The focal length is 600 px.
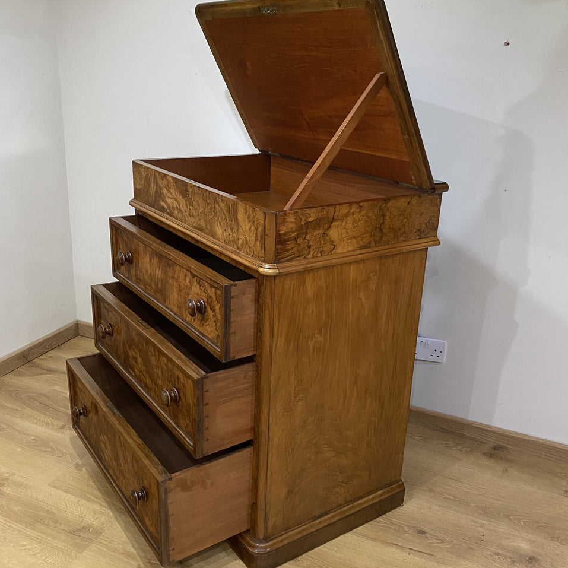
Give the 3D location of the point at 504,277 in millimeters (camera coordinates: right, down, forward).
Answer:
(588, -18, 1614)

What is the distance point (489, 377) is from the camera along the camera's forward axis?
171 cm

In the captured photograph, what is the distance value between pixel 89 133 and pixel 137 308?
914 mm

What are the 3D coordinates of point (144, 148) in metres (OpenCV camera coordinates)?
(-0.47, -0.45, 2.02)

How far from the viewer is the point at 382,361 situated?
1326mm

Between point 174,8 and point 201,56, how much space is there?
16 centimetres

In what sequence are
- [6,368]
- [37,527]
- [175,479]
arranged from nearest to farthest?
[175,479]
[37,527]
[6,368]

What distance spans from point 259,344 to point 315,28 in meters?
0.61

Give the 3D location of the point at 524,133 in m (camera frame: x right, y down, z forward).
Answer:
(0.60, -0.37, 1.49)

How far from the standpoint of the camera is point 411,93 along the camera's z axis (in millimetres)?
1601

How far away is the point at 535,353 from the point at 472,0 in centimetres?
92

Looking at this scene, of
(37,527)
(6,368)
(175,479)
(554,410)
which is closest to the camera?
(175,479)

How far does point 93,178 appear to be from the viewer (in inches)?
84.2

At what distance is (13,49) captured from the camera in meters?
1.88

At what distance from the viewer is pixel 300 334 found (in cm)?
116

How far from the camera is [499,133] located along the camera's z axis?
1517mm

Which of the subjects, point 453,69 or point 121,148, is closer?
point 453,69

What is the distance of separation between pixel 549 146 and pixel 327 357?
2.57 ft

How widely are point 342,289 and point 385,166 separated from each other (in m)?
0.30

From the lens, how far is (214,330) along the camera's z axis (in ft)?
3.68

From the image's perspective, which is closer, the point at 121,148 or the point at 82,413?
the point at 82,413

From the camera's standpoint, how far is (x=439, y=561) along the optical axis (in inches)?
52.2

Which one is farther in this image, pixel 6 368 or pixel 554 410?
pixel 6 368
